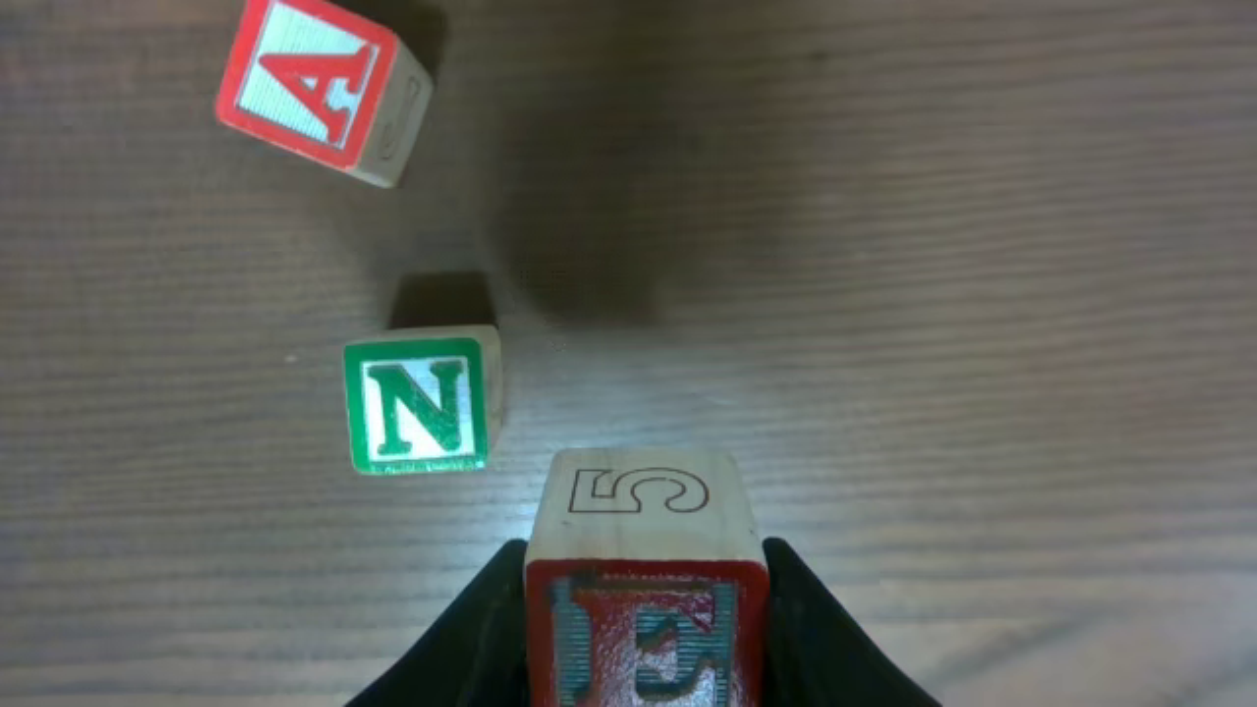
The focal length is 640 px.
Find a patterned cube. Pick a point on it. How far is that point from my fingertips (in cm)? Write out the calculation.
Where the fingertips would meet: pixel (627, 579), depth ≈ 9.5 cm
Patterned cube: pixel (643, 562), depth ≈ 7.3 cm
Forward = object depth − fingertip depth = 7.3 − 9.5 = -2.2 cm
Right of the fingertips ≈ 0.2 cm
Down from the fingertips ≈ -1.0 cm
Distance = √(forward² + right² + down²) = √((-2.2)² + 0.2² + (-1.0)²) = 2.4 cm
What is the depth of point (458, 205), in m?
0.162
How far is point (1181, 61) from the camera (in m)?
0.170
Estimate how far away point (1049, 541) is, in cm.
18.5
